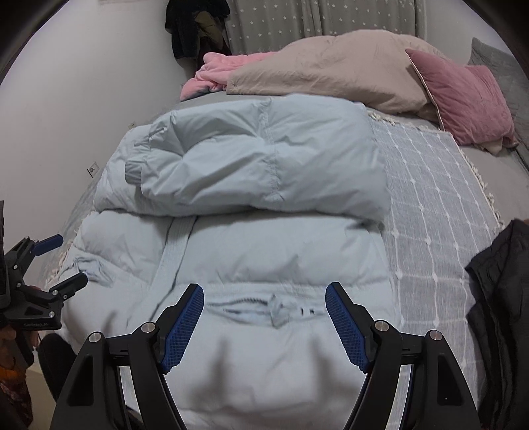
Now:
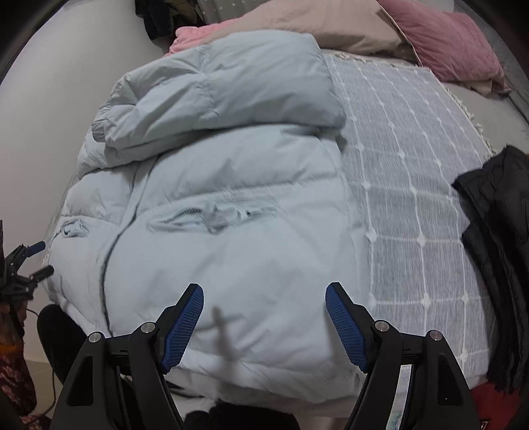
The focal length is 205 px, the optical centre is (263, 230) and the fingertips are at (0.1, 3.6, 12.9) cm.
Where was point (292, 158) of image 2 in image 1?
[354, 262]
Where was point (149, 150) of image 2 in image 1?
[191, 210]
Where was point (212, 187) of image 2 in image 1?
[274, 278]
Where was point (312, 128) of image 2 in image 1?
[363, 220]
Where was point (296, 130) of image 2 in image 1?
[353, 225]
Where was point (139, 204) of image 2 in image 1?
[179, 270]
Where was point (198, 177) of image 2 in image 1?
[261, 267]
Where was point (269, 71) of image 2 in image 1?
[339, 159]
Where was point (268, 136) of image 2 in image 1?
[334, 235]
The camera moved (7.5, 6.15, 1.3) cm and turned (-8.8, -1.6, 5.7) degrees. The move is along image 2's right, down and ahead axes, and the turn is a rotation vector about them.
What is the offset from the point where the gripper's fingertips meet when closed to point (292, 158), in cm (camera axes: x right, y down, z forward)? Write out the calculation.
Match in image 1: (354, 262)
Lens distortion: too large to triangulate
Depth ≈ 18.4 cm
Right of the camera ≈ 2.7 cm
Down from the camera ≈ -6.8 cm
From the fingertips = (right, down, depth) - fingertips = (2.7, -6.8, 18.4) - (0.1, 3.6, 12.9) = (2.6, -10.4, 5.5) cm
If I closed now, would that point be between the fingertips? no
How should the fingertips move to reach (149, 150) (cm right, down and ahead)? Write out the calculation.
Match in image 1: (191, 210)
Lens distortion: too large to triangulate
Depth ≈ 24.4 cm
Right of the camera ≈ -16.4 cm
Down from the camera ≈ -11.6 cm
From the fingertips = (right, down, depth) - fingertips = (-16.4, -11.6, 24.4) - (0.1, 3.6, 12.9) = (-16.5, -15.2, 11.5) cm
If I closed now, would that point be between the fingertips? no
